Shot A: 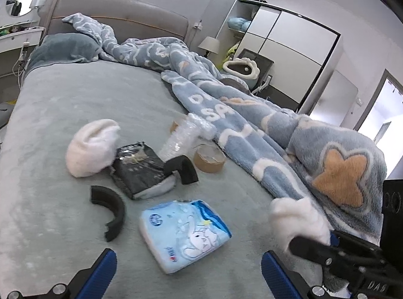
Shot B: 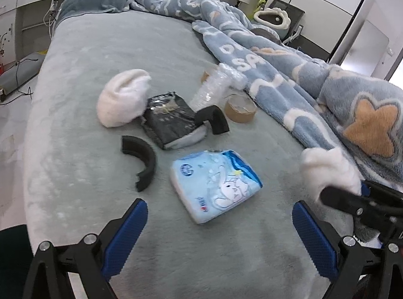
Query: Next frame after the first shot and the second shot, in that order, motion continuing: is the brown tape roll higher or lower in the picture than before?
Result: higher
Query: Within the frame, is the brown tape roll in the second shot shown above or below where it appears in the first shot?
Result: above
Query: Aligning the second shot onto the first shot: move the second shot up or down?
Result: down
